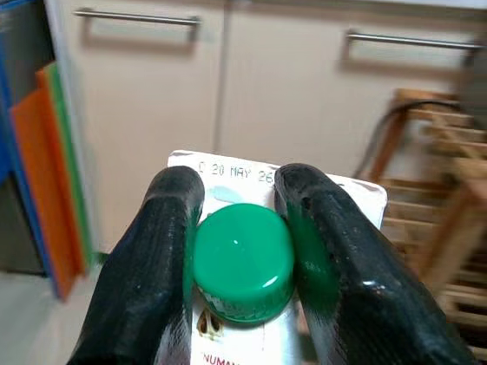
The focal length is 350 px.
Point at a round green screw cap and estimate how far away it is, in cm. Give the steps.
Location: (243, 248)
Edges: (243, 204), (243, 322)
Size in pixels = 322 - 204 = 118 px
True size ≈ 2.8 cm
Distance from the camera = focal length · true size / size in pixels = 350 · 2.8 / 118 = 8.3 cm
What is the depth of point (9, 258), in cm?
89.2
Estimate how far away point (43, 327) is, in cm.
84.6
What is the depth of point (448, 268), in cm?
40.4
